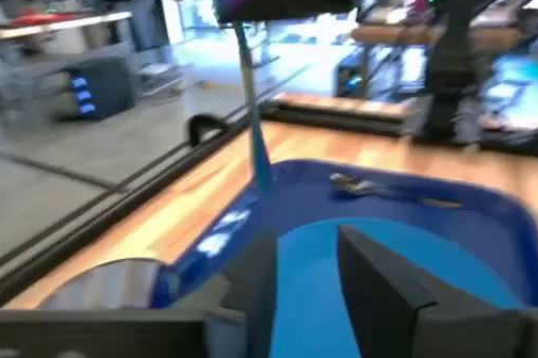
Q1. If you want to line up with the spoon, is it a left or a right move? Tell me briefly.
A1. The spoon lies to the gripper's right.

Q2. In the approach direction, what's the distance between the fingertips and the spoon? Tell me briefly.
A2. Along the gripper's pointing direction, the spoon lies ahead of the fingertips by 38.0cm.

